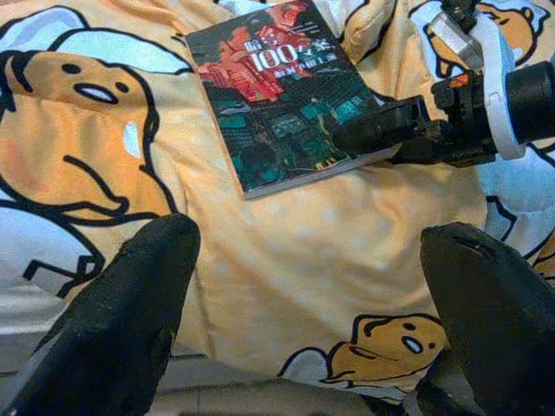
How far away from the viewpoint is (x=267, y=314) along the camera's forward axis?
308 millimetres

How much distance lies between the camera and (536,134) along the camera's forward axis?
0.215 m

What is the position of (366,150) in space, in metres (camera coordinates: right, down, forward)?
(0.067, -0.047, 0.275)

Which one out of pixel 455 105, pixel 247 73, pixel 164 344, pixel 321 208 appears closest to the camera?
pixel 164 344

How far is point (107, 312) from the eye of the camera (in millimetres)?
60

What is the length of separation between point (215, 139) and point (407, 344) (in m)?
0.263

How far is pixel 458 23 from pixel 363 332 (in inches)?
10.18

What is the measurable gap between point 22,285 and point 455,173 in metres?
0.356

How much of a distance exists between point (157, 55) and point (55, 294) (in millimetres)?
228

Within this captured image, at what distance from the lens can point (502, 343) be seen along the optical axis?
2.66 inches

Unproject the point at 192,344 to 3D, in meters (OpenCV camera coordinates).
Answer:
(-0.079, 0.120, 0.320)

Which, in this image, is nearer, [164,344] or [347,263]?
[164,344]

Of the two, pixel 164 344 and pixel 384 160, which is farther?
pixel 384 160

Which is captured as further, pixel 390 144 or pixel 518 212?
pixel 518 212

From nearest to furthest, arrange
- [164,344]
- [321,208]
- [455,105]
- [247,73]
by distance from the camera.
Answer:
[164,344] < [455,105] < [321,208] < [247,73]

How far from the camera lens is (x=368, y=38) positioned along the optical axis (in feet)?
1.084

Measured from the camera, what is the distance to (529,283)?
6.7cm

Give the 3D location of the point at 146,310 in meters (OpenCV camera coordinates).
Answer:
(-0.026, 0.019, 0.068)

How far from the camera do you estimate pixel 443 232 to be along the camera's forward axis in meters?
0.094

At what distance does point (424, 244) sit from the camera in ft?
0.337

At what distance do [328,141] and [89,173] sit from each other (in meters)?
0.188

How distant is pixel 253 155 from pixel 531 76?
7.47 inches

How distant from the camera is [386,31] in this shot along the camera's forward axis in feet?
1.111
